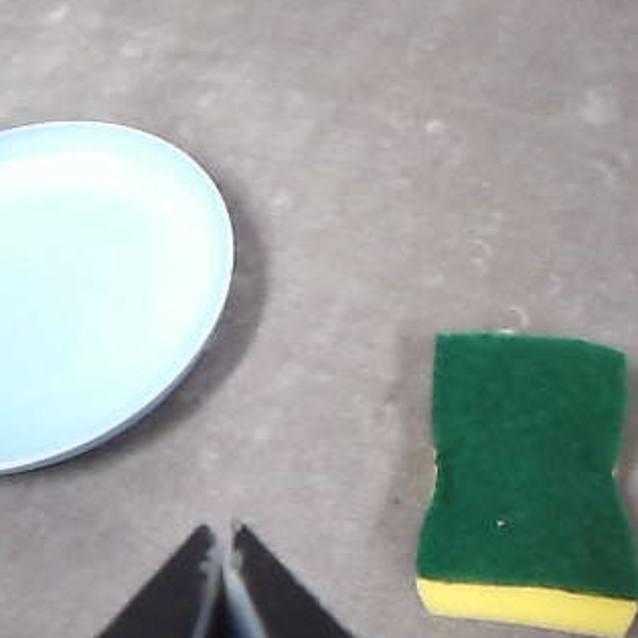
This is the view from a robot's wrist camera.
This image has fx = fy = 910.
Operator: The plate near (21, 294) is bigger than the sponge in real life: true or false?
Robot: true
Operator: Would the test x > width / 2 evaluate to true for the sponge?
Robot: yes
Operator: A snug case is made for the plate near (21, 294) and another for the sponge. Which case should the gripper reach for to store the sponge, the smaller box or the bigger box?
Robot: the smaller box
